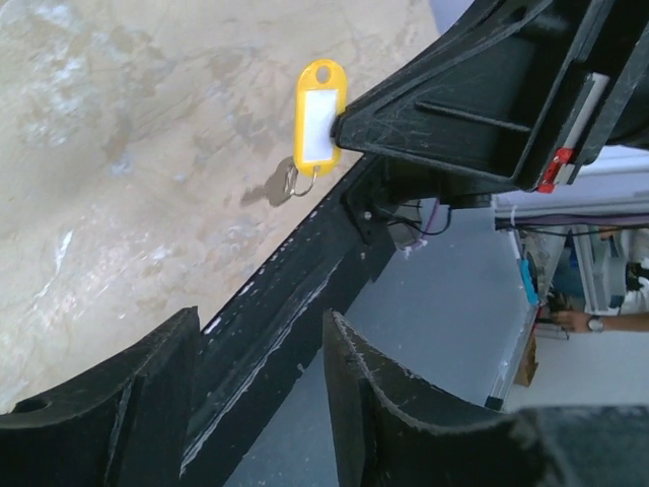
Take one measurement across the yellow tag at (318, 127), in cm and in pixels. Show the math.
Real size ≈ 4.7 cm
Edge pixels: (316, 175), (323, 58)
Size in the image = sqrt((323 - 316)^2 + (175 - 58)^2) = 117 px
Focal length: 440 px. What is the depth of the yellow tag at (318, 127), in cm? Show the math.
Distance = focal length * real size / size in the image = 440 * 4.7 / 117 = 17.7 cm
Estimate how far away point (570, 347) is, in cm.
257.8
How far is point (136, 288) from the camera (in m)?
0.32
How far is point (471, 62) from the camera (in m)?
0.17
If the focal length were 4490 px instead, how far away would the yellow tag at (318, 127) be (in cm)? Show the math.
Distance = focal length * real size / size in the image = 4490 * 4.7 / 117 = 180.4 cm
